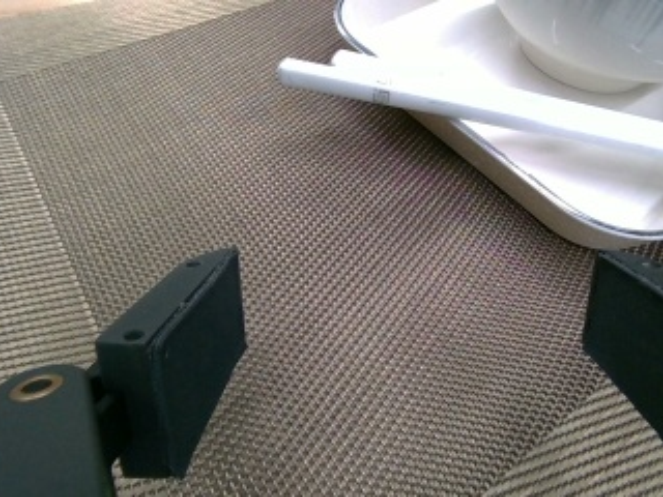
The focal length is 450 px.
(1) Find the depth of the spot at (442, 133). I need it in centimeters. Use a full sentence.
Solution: In this image, the depth of the spot at (442, 133) is roughly 15.4 centimeters.
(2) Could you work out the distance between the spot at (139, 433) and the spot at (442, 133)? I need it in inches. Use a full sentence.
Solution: The real-world distance between the spot at (139, 433) and the spot at (442, 133) is approximately 5.0 inches.
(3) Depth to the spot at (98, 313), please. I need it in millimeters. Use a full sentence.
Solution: In camera coordinates, the spot at (98, 313) has a depth of 127 millimeters.
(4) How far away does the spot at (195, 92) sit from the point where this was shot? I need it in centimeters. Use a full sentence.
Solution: The estimated depth of the spot at (195, 92) from the camera is 17.6 centimeters.
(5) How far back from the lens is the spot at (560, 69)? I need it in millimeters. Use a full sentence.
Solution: The spot at (560, 69) lies at roughly 162 millimeters from the camera.
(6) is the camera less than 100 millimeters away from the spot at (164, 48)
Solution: No.
